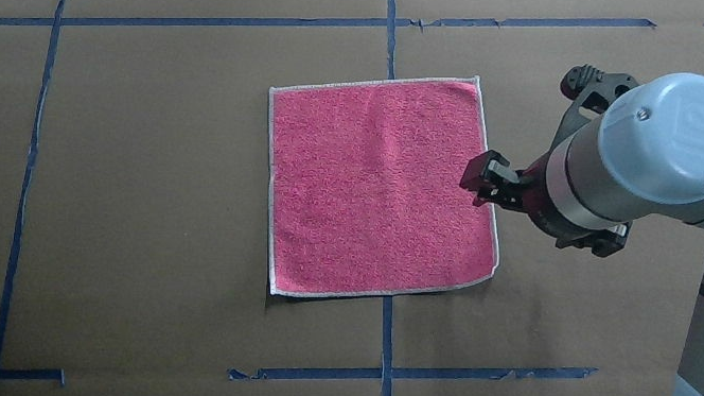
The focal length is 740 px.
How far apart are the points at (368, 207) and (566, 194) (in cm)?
32.0
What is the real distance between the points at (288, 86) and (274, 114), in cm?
3.8
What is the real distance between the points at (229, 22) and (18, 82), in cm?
25.1
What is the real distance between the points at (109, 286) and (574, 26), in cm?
60.3
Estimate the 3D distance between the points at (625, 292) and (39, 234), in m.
0.631
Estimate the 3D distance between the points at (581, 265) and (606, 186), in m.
0.335
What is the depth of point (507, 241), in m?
0.803
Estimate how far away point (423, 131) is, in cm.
84.7
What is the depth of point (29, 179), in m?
0.824
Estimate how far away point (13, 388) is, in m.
0.745
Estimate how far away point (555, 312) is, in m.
0.784
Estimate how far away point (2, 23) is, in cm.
89.3
